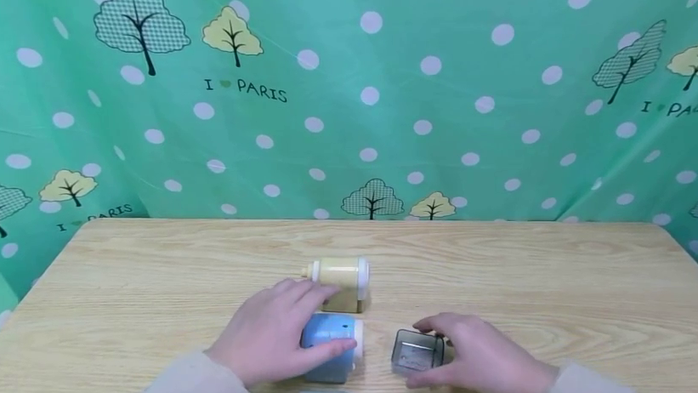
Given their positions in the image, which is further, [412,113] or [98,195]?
[98,195]

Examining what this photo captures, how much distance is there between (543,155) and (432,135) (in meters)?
0.178

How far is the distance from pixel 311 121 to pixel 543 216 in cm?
44.4

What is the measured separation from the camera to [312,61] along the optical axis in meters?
0.473

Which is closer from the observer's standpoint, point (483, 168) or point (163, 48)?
point (163, 48)

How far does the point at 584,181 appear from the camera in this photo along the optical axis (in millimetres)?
642

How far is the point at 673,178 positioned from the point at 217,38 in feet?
2.356

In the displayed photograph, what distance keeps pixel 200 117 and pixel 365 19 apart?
270 mm

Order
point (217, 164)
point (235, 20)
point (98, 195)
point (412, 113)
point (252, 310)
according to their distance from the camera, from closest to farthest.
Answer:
point (252, 310), point (235, 20), point (412, 113), point (217, 164), point (98, 195)

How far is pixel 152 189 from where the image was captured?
2.118ft

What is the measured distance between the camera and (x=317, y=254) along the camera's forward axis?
2.065ft

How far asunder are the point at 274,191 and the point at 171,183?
163 mm

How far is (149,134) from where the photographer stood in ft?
1.867

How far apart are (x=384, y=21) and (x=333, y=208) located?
0.336m

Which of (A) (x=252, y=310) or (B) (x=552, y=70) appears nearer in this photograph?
(A) (x=252, y=310)

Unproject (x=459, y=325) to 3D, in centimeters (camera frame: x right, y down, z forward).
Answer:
(11.6, 15.0, 42.4)

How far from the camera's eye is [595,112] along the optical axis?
546 millimetres

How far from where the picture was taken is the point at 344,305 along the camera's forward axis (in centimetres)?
52.9

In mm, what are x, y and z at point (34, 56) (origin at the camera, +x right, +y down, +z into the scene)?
(-413, -203, 511)

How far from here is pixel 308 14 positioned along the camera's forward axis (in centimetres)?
44.7

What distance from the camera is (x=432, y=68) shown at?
495 millimetres

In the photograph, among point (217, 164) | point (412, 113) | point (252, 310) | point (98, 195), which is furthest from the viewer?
point (98, 195)

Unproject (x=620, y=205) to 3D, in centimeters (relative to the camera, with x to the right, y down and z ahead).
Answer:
(46.3, 1.6, 67.4)
